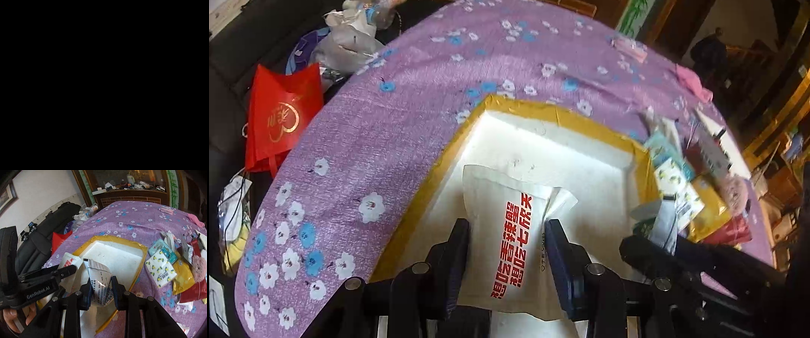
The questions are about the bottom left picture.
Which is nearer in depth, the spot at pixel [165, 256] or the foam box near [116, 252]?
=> The spot at pixel [165, 256], by the look of it.
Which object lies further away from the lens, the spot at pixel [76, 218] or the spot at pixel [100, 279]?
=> The spot at pixel [76, 218] is deeper.
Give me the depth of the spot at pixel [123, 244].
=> Its depth is about 0.21 meters.
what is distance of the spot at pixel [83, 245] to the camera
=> The depth is 0.25 meters.
